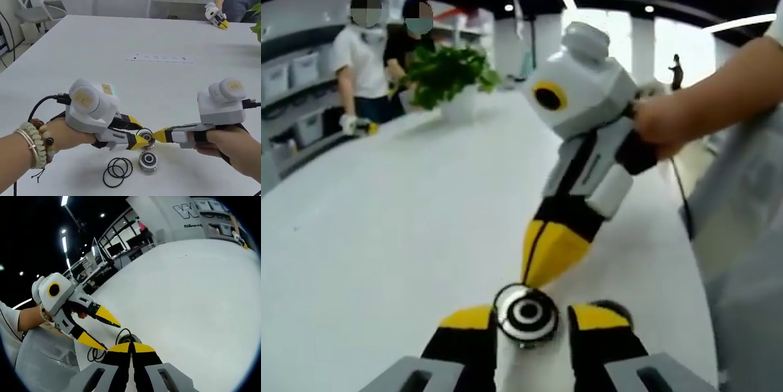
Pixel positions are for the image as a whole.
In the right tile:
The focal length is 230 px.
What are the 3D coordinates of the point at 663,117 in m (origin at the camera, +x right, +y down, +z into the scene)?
(0.119, -0.067, 0.157)

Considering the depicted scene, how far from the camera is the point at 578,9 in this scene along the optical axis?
361.1 centimetres

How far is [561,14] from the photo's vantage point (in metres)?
3.778

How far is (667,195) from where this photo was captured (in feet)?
0.954

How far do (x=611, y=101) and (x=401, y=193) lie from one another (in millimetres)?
332

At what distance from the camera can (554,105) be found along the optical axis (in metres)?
0.163

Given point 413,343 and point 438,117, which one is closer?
point 413,343

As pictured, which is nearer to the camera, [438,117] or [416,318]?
[416,318]

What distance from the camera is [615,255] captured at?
0.205 meters

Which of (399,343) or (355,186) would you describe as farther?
(355,186)

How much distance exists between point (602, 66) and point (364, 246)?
12.33 inches

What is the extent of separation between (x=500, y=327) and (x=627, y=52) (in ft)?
17.610

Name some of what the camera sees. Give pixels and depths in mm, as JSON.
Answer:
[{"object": "potted plant", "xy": [444, 71], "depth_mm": 626}, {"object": "held wheel", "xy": [526, 314], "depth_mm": 139}]

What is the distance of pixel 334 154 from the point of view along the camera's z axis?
663mm

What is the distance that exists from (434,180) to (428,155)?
14.5cm

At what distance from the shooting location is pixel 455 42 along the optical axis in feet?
9.188

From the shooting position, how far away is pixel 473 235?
9.62 inches

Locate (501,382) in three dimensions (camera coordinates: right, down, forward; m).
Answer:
(-0.014, 0.122, 0.112)
